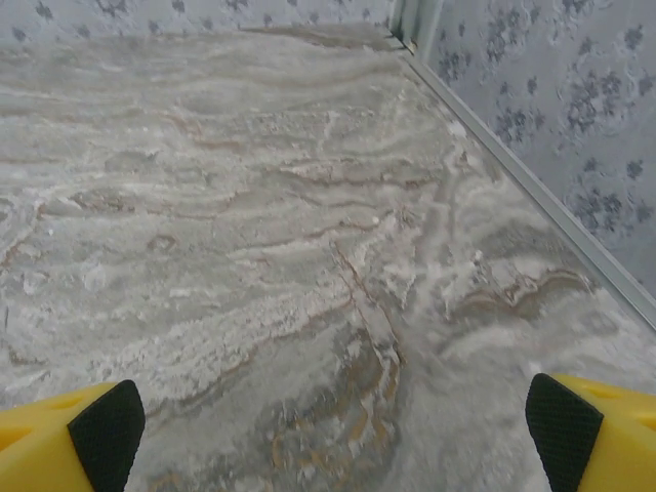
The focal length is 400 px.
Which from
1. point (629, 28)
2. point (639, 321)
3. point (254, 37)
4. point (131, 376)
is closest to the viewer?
point (131, 376)

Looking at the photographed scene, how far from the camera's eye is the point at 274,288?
20.8 cm

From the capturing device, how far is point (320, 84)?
34.1 centimetres

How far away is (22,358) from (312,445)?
5.23 inches

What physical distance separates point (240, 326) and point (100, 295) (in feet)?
0.24

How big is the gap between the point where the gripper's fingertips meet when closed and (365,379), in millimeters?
92

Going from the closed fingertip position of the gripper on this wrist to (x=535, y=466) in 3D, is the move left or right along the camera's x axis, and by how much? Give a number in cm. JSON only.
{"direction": "right", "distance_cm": 8.2}

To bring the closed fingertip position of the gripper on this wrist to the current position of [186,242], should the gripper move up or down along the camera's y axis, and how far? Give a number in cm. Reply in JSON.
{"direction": "up", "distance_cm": 3.8}

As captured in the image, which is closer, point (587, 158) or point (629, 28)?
point (629, 28)

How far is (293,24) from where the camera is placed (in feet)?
1.39

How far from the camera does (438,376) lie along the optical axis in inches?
7.26

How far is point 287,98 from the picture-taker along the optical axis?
32.3cm

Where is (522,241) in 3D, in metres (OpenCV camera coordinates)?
(0.118, -0.003, 0.243)

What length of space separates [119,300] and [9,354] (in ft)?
0.16

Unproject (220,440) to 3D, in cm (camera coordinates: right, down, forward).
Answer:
(-4.4, 7.8, 16.0)

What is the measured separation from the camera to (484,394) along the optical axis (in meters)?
0.18

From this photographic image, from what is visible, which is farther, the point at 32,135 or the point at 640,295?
the point at 32,135

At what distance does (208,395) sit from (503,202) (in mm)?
213

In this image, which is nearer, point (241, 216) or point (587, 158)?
point (241, 216)

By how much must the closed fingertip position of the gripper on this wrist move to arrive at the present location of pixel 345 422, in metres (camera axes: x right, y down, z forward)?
(0.006, 0.039, 0.075)

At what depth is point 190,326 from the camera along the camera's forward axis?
0.626 feet

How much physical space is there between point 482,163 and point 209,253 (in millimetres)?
201

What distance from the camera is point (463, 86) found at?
0.42 metres

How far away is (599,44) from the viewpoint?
10.80 inches

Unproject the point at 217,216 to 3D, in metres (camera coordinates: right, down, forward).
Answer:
(-0.066, -0.017, 0.236)

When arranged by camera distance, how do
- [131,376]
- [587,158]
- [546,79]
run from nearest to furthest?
1. [131,376]
2. [587,158]
3. [546,79]

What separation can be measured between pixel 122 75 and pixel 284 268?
0.24m
